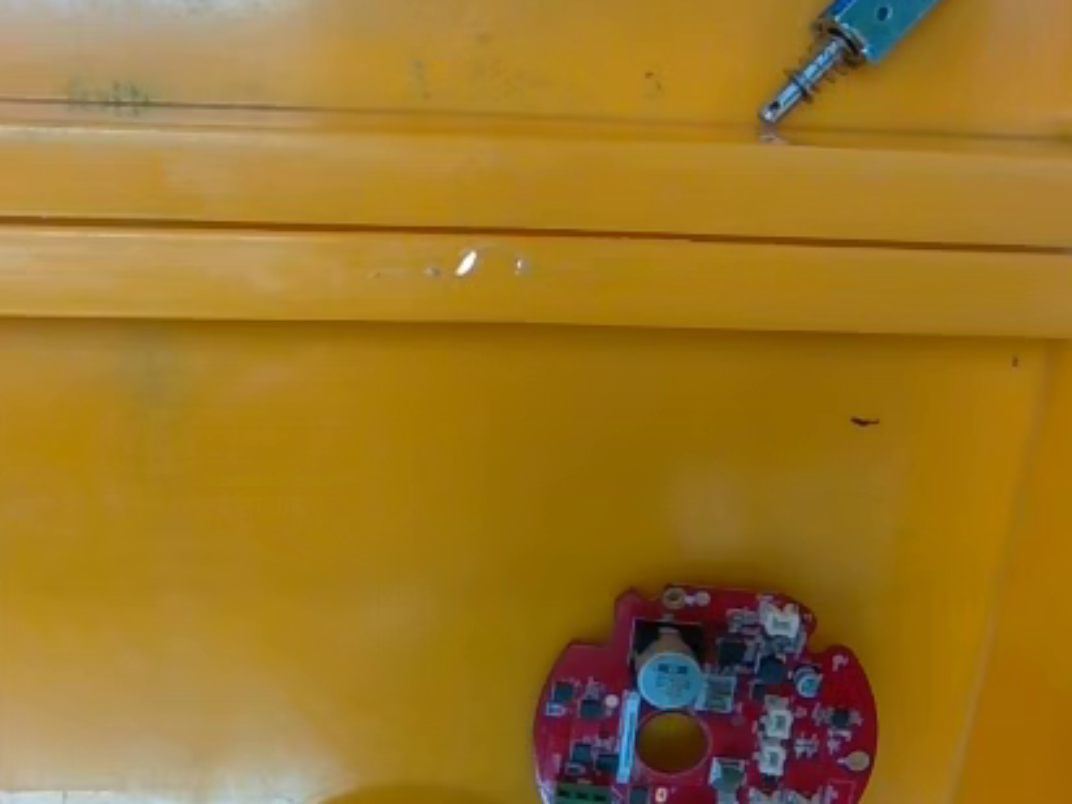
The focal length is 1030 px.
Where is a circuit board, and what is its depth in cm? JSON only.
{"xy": [768, 740], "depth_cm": 27.2}
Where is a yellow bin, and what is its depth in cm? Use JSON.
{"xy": [282, 243], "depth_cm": 17.1}
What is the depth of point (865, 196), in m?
0.176
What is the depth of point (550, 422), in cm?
25.3
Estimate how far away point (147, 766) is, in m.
0.278
